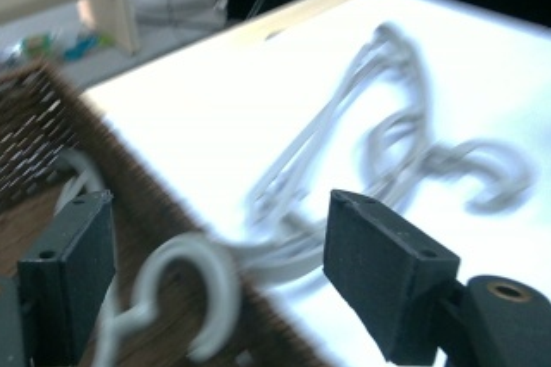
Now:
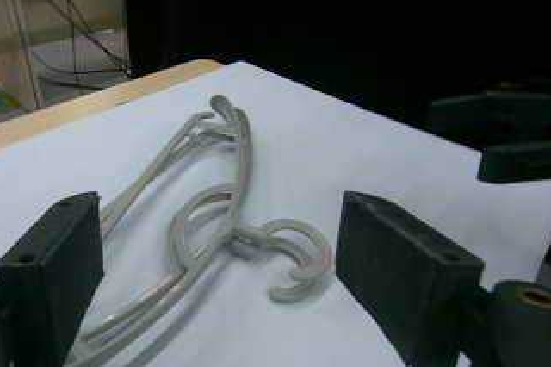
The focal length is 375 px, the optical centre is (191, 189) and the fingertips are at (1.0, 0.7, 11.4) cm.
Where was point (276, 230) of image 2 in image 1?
[473, 148]
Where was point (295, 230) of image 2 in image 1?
[491, 148]
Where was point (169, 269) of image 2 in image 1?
[372, 178]
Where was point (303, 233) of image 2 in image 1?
[501, 150]
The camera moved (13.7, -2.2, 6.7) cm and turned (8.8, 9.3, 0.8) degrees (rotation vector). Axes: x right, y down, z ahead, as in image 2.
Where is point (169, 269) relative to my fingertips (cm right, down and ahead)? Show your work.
Match in image 1: (372, 178)
Lens distortion: small
Without the rotation = (372, 178) rotated by (-8.8, -9.3, -0.8) degrees = (303, 233)
Shift in x = 303 - 169 = 134 px
Pixels from centre = 303 - 191 = 112 px
Depth = (focal length * move right - pixels from centre * move ahead) / shift = (375 * 13.7 - 112 * 6.7) / 134 = (5137.5 - 750.4) / 134 = 4387.1 / 134 = 32.7 cm
Right of the camera = (x - centre x) * depth / focal length = (169 - 191) * 32.7 / 375 = -1.9 cm
Down from the camera = (y - centre y) * depth / focal length = (269 - 189) * 32.7 / 375 = 7.0 cm
From the fingertips = (right, down, depth) - fingertips = (-1.9, 7.0, 32.7) - (1.0, 0.7, 11.4) = (-2.9, 6.3, 21.3) cm
Between the fingers? no
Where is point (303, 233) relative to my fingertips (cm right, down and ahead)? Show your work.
Match in image 1: (501, 150)
Lens distortion: small
Without the rotation = (501, 150) rotated by (-8.8, -9.3, -0.8) degrees = (409, 205)
Shift in x = 409 - 303 = 106 px
Pixels from centre = 409 - 191 = 218 px
Depth = (focal length * move right - pixels from centre * move ahead) / shift = (375 * 13.7 - 218 * 6.7) / 106 = (5137.5 - 1460.6) / 106 = 3676.9 / 106 = 34.7 cm
Right of the camera = (x - centre x) * depth / focal length = (303 - 191) * 34.7 / 375 = 10.4 cm
Down from the camera = (y - centre y) * depth / focal length = (233 - 189) * 34.7 / 375 = 4.1 cm
From the fingertips = (right, down, depth) - fingertips = (10.4, 4.1, 34.7) - (1.0, 0.7, 11.4) = (9.4, 3.4, 23.3) cm
Between the fingers? no
